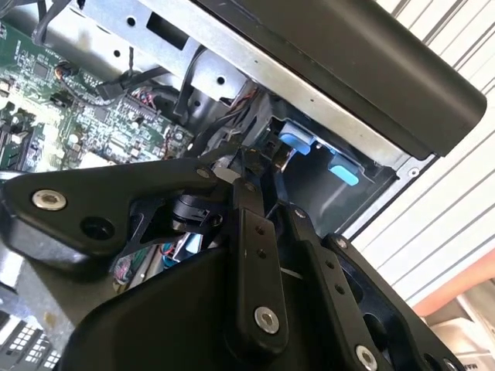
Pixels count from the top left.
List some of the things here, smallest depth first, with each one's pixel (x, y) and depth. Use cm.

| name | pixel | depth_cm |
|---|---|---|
| blue plastic latch | [295, 137] | 14.7 |
| blue plastic latch | [343, 168] | 15.1 |
| black cable | [186, 90] | 19.5 |
| black cable | [137, 81] | 25.4 |
| black cable | [167, 93] | 26.6 |
| black cable | [67, 87] | 27.3 |
| green circuit board | [43, 127] | 29.2 |

